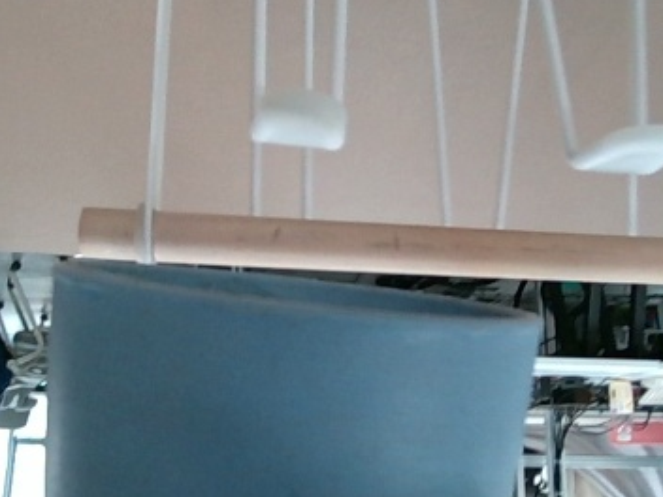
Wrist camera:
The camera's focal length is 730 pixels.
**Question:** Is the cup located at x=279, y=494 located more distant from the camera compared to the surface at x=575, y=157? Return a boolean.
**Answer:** False

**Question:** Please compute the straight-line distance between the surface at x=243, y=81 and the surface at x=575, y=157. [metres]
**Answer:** 0.32 m.

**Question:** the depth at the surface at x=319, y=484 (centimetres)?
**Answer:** 8 cm.

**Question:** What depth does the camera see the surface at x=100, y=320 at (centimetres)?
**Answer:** 8 cm.

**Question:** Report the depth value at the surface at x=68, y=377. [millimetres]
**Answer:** 89 mm.

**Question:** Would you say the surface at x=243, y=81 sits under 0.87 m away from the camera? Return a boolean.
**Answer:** True

